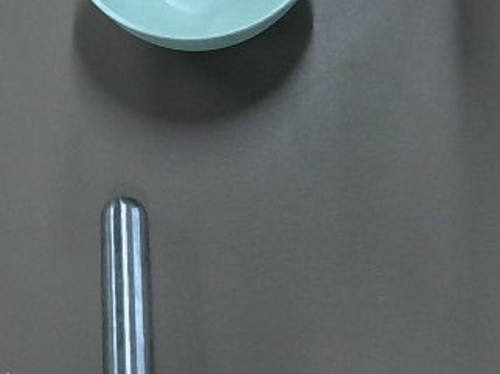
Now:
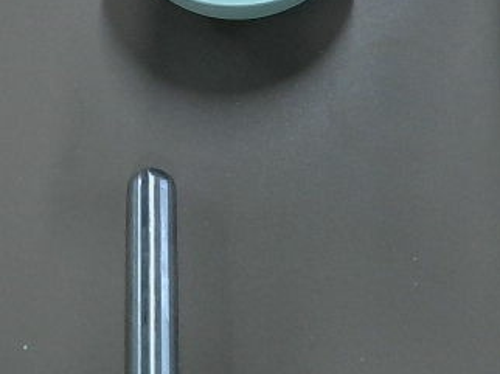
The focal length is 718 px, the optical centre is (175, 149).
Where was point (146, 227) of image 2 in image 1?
[120, 254]
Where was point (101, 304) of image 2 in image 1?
[80, 330]
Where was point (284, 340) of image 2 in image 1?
[257, 358]
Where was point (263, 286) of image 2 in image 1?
[235, 306]
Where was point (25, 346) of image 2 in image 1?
out of view
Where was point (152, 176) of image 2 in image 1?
[124, 204]
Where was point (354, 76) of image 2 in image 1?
[316, 100]
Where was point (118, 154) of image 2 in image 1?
[92, 184]
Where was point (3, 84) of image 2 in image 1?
out of view
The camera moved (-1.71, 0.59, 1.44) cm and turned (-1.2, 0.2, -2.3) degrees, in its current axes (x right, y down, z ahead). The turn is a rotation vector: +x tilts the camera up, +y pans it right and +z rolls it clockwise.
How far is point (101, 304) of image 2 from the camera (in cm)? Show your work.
In image 1: (80, 330)
Lens distortion: small
With the camera's turn undone = (80, 330) rotated by (1.2, -0.2, 2.3) degrees = (71, 310)
Shift in x = 71 − 101 = -30 px
Pixels from centre = 71 − 175 = -104 px
Depth = (focal length × move right − pixels from centre × move ahead) ÷ shift = (718 × (-1.71) − (-104) × 1.44) ÷ (-30) = (-1227.78 − (-149.76)) ÷ (-30) = -1078.02 ÷ (-30) = 35.9 cm
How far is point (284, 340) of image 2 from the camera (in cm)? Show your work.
In image 1: (257, 358)
Lens distortion: small
With the camera's turn undone = (257, 358) rotated by (1.2, -0.2, 2.3) degrees = (246, 345)
Shift in x = 246 − 284 = -38 px
Pixels from centre = 246 − 175 = 71 px
Depth = (focal length × move right − pixels from centre × move ahead) ÷ shift = (718 × (-1.71) − 71 × 1.44) ÷ (-38) = (-1227.78 − 102.24) ÷ (-38) = -1330.02 ÷ (-38) = 35.0 cm
